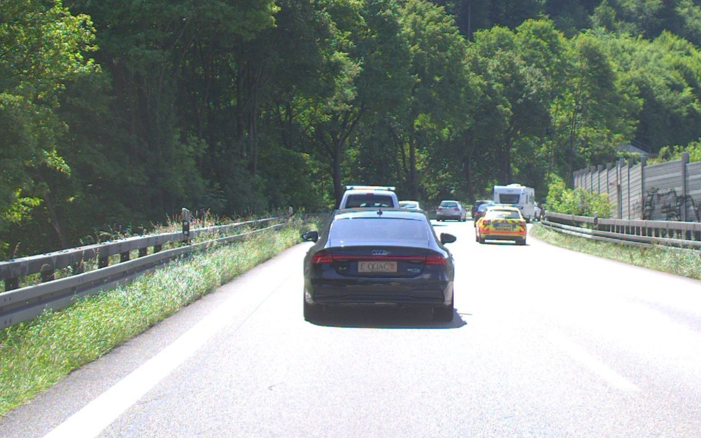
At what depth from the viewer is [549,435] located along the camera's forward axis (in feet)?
39.2

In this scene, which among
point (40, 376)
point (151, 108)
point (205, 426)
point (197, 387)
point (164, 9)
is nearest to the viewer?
point (205, 426)

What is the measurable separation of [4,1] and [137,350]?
36.4 ft

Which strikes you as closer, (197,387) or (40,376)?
(40,376)

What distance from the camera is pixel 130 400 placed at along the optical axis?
1392 centimetres

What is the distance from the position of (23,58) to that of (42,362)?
17.9 m

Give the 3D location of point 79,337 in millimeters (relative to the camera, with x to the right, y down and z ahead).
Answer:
(-2429, 1051, 16370)

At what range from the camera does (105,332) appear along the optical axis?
1729 cm

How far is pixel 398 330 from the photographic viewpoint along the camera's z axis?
2158 centimetres

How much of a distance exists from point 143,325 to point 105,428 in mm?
7109

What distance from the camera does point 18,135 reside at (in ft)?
93.9

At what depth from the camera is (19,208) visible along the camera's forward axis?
95.0ft

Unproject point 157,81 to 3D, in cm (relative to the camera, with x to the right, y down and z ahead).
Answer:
(-768, -546, 7307)

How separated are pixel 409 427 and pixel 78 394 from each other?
3.26 meters

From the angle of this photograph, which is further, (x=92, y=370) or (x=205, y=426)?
(x=92, y=370)

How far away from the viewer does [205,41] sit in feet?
243

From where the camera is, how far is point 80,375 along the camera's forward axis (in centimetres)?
1557

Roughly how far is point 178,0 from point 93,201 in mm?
8257

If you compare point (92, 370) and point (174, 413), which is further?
point (92, 370)

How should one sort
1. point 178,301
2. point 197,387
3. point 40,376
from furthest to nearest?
1. point 178,301
2. point 197,387
3. point 40,376

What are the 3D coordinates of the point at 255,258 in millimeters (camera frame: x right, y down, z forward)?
(-1856, 754, 35657)

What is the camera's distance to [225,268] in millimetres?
29009

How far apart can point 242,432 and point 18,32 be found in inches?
785
